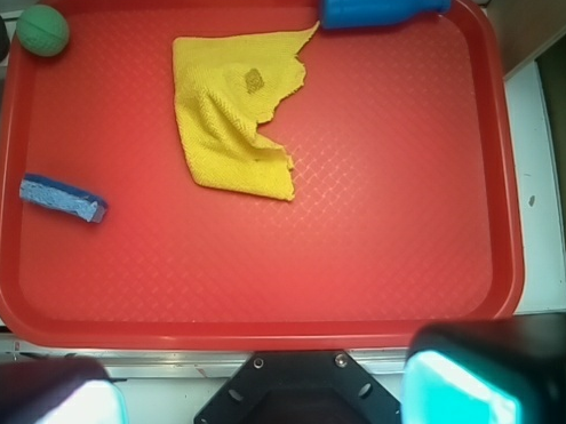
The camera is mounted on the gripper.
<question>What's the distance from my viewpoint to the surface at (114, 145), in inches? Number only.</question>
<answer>11.7</answer>
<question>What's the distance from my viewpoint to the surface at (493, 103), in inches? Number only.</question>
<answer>11.8</answer>
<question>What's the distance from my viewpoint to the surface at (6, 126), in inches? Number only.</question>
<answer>11.2</answer>
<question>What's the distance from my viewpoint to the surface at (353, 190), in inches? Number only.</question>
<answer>11.7</answer>
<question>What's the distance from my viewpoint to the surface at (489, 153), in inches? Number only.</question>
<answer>11.8</answer>
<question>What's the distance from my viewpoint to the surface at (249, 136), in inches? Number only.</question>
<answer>10.3</answer>
